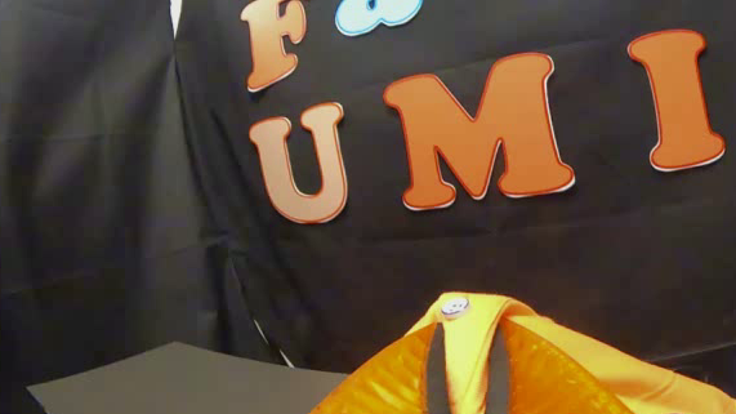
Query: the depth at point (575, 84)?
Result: Its depth is about 716 mm.
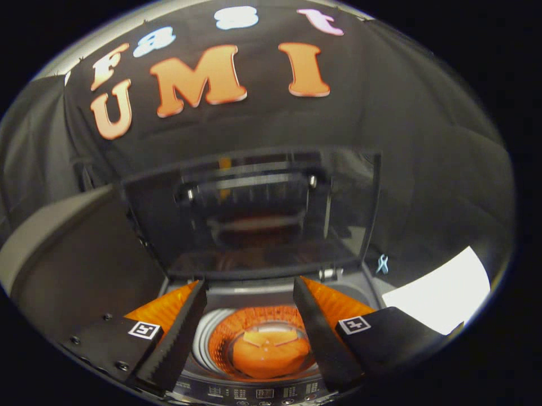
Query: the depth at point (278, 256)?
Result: Its depth is about 317 mm.
